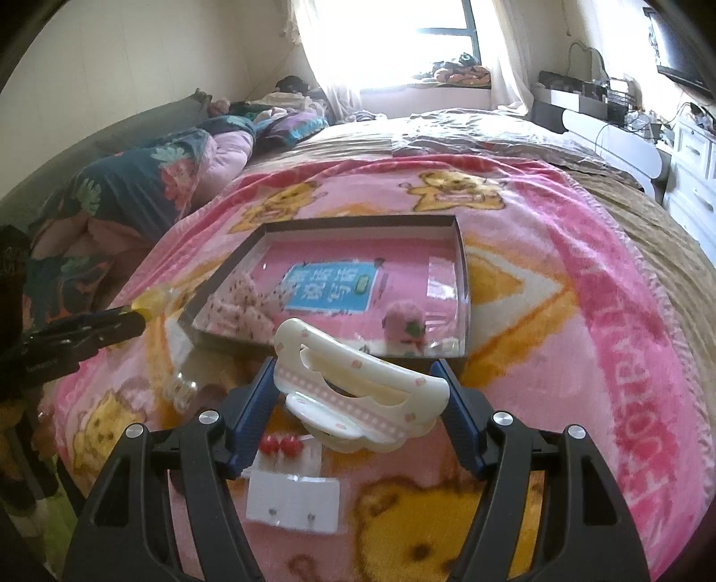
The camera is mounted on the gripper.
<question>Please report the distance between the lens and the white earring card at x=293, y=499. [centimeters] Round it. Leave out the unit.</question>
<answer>14</answer>
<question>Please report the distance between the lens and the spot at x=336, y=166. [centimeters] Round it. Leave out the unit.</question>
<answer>66</answer>
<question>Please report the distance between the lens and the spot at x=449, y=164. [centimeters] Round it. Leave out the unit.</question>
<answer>58</answer>
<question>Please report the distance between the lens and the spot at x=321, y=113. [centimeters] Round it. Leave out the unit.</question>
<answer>195</answer>
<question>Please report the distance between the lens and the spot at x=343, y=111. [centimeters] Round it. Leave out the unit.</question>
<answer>221</answer>
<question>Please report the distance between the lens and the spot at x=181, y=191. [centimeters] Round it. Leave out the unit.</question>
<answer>57</answer>
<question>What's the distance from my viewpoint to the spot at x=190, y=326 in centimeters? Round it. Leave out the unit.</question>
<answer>26</answer>
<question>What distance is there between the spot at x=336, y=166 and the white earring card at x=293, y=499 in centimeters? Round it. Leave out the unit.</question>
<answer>69</answer>
